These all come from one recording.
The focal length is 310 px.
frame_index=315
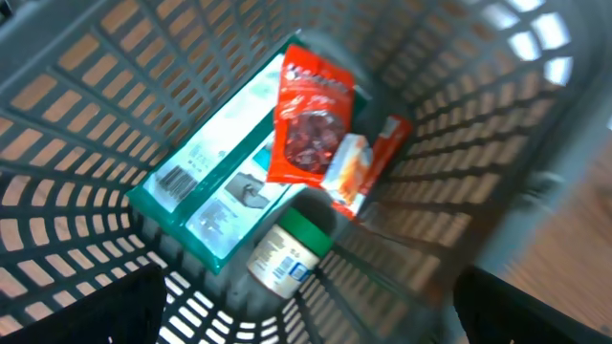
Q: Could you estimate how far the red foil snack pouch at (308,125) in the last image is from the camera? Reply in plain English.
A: Approximately 369 mm.
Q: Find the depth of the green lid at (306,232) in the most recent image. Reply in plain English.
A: 341 mm.
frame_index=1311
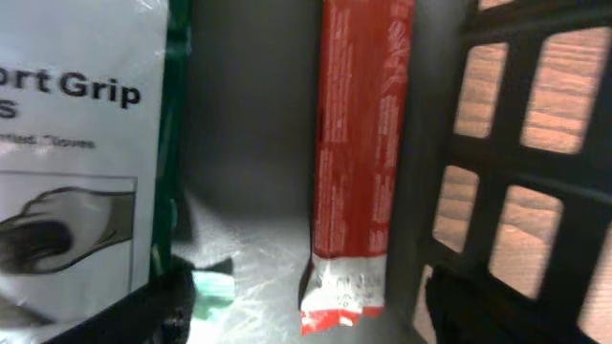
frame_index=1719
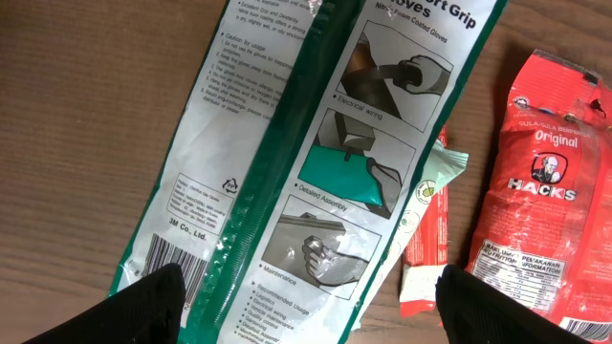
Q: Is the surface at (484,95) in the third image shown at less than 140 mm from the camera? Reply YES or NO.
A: NO
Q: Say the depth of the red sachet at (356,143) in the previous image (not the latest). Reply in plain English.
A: Around 98 mm.
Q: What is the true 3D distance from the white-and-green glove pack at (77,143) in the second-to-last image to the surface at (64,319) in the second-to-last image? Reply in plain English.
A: Around 46 mm, point to point.
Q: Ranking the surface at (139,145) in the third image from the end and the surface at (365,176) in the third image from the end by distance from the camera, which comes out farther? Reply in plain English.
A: It's the surface at (365,176) in the third image from the end.
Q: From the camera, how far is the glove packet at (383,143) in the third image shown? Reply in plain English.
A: About 150 mm from the camera.
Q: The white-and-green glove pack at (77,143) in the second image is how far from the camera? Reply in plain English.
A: Maybe 75 mm.
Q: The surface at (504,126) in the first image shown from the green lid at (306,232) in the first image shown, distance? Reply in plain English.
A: Straight line: 211 mm.
